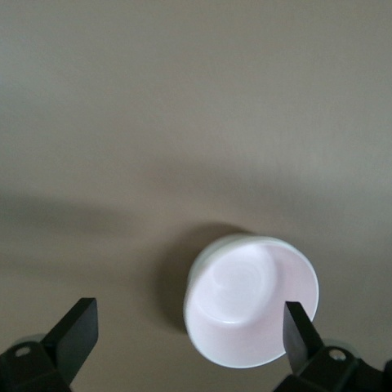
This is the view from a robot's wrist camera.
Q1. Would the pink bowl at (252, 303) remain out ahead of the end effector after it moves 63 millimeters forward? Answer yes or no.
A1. yes

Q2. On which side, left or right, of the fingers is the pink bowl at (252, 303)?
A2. right

